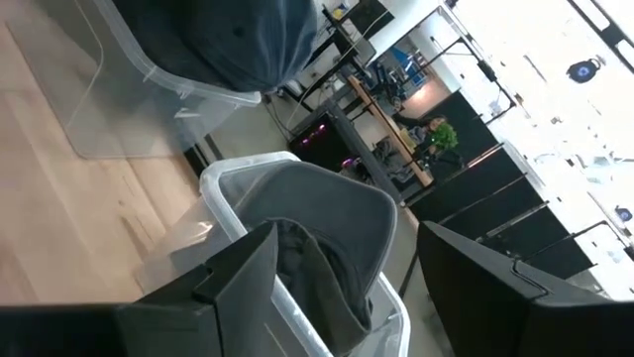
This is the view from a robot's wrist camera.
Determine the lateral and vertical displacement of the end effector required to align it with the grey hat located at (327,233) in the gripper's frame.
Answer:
0.7 centimeters left / 12.7 centimeters down
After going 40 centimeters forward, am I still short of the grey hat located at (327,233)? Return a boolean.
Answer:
False
